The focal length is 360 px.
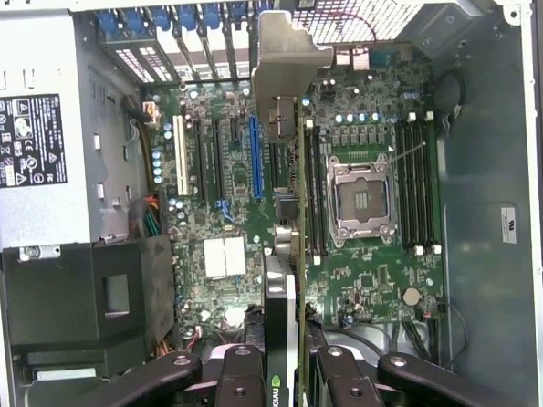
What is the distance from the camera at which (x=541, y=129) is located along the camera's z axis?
26.5cm

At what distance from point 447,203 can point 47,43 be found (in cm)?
40.2

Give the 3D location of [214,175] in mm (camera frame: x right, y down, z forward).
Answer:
(-64, -31, 402)

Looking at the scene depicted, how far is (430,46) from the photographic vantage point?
34.9 cm

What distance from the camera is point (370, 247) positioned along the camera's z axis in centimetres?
41.0

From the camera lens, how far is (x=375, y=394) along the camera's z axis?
0.271 ft

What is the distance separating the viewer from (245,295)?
15.87 inches

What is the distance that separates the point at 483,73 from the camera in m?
0.321

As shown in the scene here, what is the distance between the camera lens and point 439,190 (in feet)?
1.349

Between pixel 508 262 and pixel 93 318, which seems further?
pixel 508 262

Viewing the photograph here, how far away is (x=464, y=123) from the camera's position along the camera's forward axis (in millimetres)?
361

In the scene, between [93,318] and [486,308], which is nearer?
[93,318]

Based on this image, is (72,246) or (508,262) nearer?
(72,246)

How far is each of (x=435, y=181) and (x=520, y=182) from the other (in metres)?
0.132

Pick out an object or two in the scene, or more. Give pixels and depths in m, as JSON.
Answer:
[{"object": "power supply", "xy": [34, 138], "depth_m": 0.252}, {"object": "gpu", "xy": [277, 328], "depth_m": 0.127}, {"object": "open computer case", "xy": [485, 174], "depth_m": 0.328}, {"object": "motherboard", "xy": [366, 265], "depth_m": 0.410}]

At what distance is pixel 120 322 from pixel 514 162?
331mm

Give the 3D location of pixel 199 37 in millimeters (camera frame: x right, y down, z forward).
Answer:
(-60, -137, 300)

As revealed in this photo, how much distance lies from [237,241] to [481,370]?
277 mm
